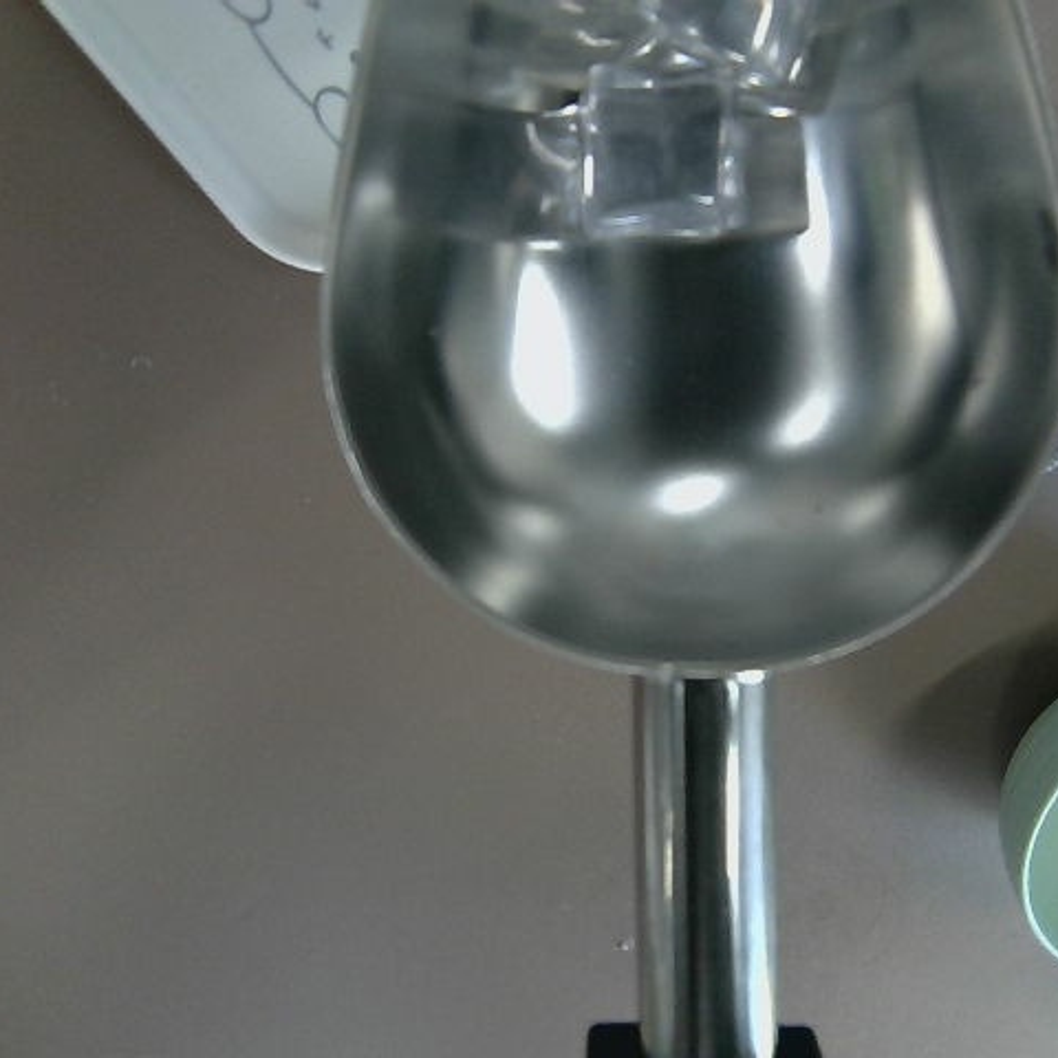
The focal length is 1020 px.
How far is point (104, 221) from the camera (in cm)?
29.4
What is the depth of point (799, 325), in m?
0.13
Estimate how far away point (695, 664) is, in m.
0.11
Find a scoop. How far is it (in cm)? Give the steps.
Position in the image: (702, 457)
Endpoints: (393, 529), (1001, 529)
Apparent size = 1001 - 393 = 608 px
True size: about 8.2 cm
Distance from the camera = focal length * true size / apparent size = 1020 * 8.2 / 608 = 13.8 cm
